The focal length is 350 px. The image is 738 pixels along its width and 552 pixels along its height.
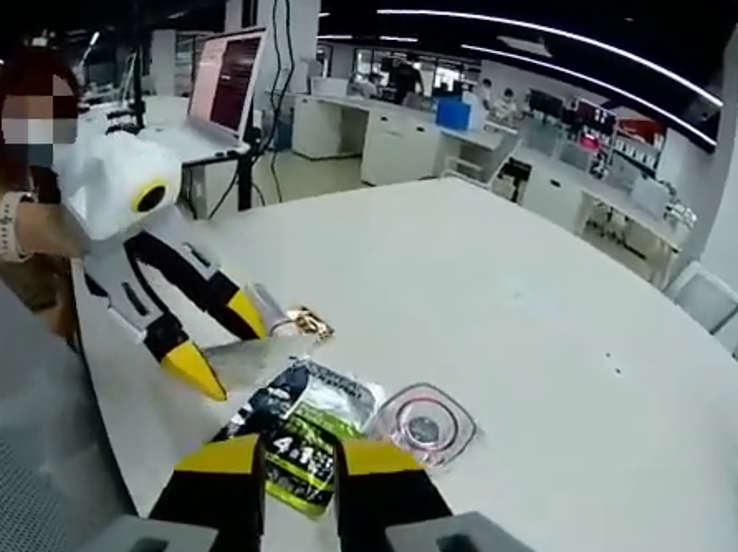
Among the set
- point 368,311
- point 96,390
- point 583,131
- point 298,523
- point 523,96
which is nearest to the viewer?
point 298,523

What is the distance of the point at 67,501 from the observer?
15.2 cm

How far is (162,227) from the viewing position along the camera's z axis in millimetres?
219

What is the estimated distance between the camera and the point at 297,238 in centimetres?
59.3

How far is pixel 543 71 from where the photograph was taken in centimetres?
455.5

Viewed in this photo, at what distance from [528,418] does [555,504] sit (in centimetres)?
11.0

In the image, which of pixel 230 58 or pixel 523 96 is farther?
pixel 523 96

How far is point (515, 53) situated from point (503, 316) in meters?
6.005

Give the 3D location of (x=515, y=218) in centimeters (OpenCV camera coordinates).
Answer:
(42.1, -15.9, 92.3)

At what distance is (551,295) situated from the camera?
0.595 metres

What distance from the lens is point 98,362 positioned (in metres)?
0.283

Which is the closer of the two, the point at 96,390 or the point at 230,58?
the point at 96,390

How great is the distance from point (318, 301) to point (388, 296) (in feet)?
0.335

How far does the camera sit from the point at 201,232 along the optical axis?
556 millimetres

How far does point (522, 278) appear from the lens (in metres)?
0.622

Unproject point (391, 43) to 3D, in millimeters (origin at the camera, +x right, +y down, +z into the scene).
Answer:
(581, -4041, 5140)

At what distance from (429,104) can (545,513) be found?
442.7cm

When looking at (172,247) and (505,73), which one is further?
(505,73)

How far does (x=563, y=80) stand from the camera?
445.5 centimetres

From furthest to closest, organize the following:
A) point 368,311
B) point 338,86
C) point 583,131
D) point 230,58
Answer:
point 583,131, point 338,86, point 230,58, point 368,311

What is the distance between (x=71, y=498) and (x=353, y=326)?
36.1cm

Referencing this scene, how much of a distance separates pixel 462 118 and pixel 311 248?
2615mm

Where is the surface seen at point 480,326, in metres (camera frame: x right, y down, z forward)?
(0.160, 0.069, 0.473)
